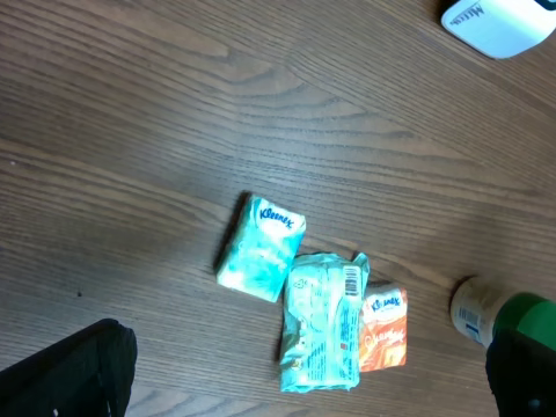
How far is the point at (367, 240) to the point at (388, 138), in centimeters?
9.8
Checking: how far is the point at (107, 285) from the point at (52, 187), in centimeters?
8.3
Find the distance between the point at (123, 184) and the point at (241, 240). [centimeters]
9.9
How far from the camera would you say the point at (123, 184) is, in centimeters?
29.4
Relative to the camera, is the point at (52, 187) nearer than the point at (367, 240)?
Yes.
